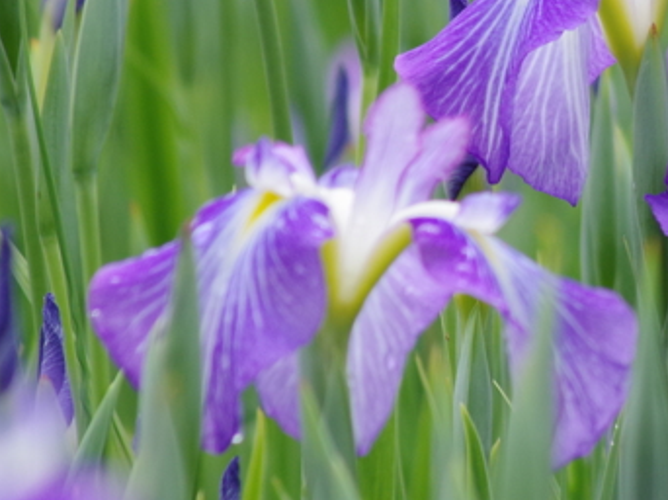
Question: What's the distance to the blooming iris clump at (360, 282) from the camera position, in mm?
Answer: The blooming iris clump at (360, 282) sits about 624 millimetres away.

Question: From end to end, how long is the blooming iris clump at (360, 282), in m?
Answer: close to 0.127 metres

